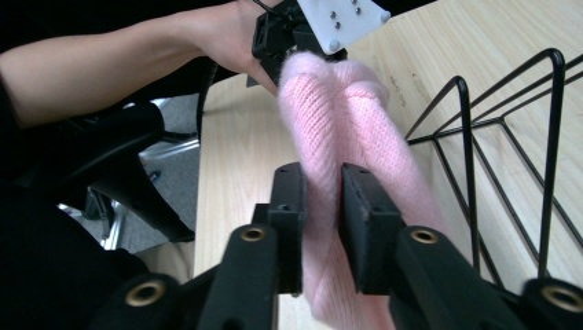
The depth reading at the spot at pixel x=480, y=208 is 25.4 cm.
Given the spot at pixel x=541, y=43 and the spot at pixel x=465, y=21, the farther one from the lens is the spot at pixel x=465, y=21.
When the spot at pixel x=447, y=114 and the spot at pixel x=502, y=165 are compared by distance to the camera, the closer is the spot at pixel x=502, y=165.
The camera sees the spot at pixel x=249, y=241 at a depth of 6.6 cm.
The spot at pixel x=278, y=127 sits 37.0 cm from the camera.
